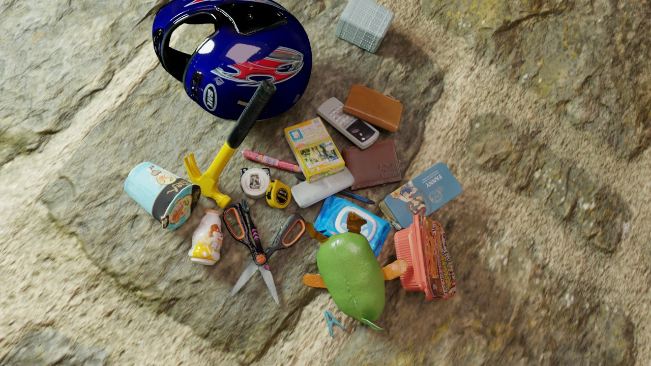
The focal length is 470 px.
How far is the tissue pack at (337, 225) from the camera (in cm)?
99.4
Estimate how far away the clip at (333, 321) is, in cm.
95.4
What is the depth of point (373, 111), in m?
1.058
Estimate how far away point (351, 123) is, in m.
1.046
